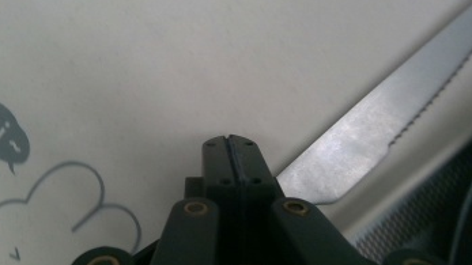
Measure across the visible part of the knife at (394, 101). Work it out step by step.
True size ≈ 1.7 cm
Edge pixels: (379, 85), (412, 121)
Size in pixels = √((412 − 379)² + (121 − 85)²) = 49 px
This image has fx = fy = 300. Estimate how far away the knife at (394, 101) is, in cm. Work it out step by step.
Distance = focal length × true size ÷ size in pixels = 300 × 1.7 ÷ 49 = 10.4 cm
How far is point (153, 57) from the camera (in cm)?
11.6
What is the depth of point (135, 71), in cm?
11.7
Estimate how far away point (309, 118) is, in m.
0.109
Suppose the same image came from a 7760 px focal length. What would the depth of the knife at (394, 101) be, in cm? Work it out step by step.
Distance = focal length × true size ÷ size in pixels = 7760 × 1.7 ÷ 49 = 269.2 cm
